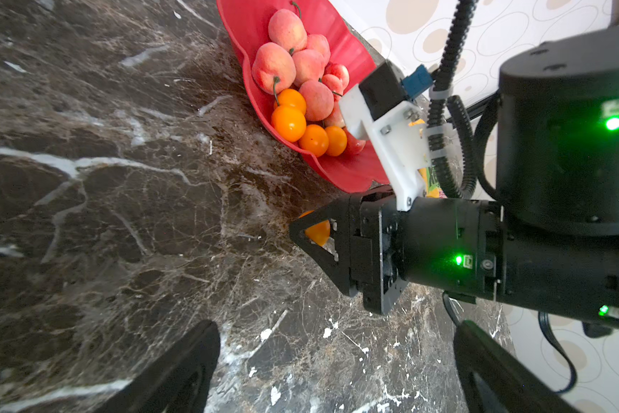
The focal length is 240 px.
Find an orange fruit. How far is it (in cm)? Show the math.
Pixel: (287, 117)
Edges: (278, 132), (301, 112)
Span in pixels = sqrt((301 - 278)^2 + (132 - 112)^2) = 30 px
Actual span ≈ 2.8 cm
Distance = focal length * actual span / span in pixels = 240 * 2.8 / 30 = 22.4 cm
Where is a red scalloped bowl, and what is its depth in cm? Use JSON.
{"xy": [248, 0], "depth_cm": 22.5}
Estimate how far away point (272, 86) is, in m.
0.24
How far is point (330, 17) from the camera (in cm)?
32.5
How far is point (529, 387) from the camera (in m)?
0.06
